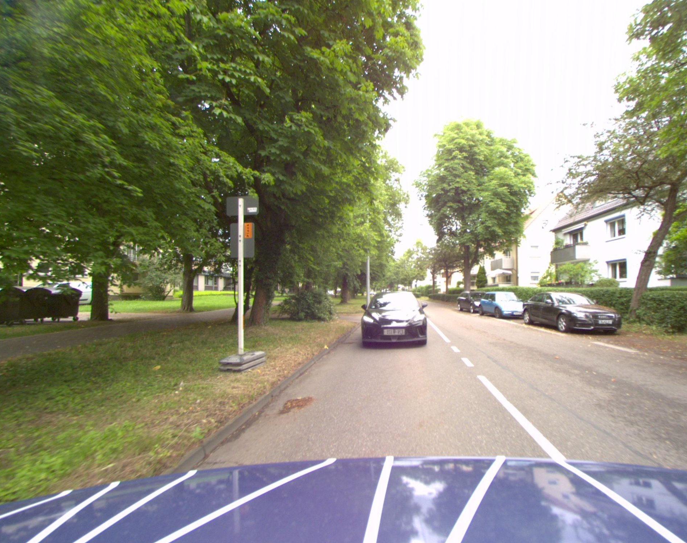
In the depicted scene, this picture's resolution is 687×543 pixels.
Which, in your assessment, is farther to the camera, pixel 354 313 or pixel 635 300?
pixel 354 313

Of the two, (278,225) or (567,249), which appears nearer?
(278,225)

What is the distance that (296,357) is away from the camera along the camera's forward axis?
7.36 m

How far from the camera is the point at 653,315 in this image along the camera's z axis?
956 centimetres

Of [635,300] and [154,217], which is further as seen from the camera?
[635,300]

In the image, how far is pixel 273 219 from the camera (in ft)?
32.5

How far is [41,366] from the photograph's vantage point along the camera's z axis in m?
6.87

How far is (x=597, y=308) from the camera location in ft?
34.4

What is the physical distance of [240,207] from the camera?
602 cm

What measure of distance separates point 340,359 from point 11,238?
19.0 ft

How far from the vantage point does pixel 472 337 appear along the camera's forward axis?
1036cm

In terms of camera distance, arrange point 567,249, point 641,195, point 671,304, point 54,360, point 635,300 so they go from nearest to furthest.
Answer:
1. point 54,360
2. point 671,304
3. point 635,300
4. point 641,195
5. point 567,249

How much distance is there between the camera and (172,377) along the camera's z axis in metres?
5.99

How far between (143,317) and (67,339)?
9270 mm

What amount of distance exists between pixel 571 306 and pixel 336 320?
10.1 meters

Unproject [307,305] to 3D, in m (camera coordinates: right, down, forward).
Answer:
(-1.48, 1.57, 15.25)

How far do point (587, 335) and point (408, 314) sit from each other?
6.76 meters

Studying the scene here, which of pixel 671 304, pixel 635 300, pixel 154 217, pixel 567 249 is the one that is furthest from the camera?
pixel 567 249

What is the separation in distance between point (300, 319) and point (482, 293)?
1307cm

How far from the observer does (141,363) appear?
7169mm

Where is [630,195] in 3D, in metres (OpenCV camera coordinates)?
(10.54, -2.82, 10.81)

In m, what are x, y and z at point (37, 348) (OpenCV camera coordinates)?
(-7.44, 1.94, 9.27)

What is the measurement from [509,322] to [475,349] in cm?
816
